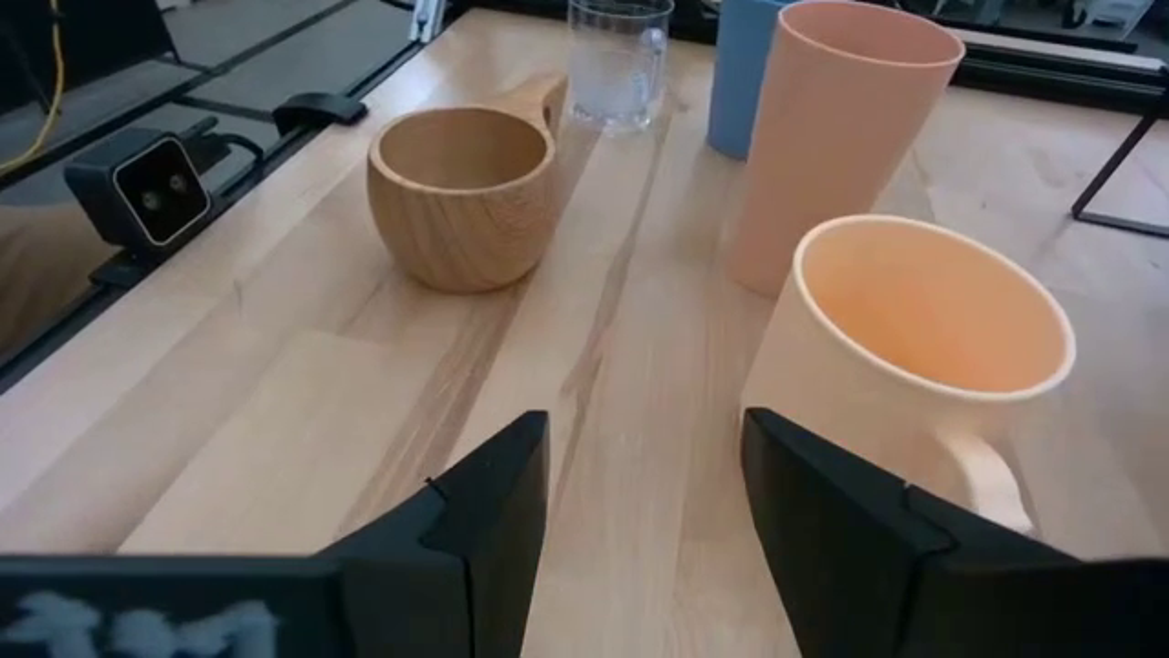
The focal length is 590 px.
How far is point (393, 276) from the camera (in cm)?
30.6
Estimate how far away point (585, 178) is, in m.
0.388
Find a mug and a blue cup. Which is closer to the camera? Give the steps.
Mug: pixel (461, 174), depth ≈ 32.5 cm
Blue cup: pixel (753, 52), depth ≈ 37.1 cm
Comparison: 32.5 < 37.1
Closer: mug
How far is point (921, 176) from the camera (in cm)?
42.5
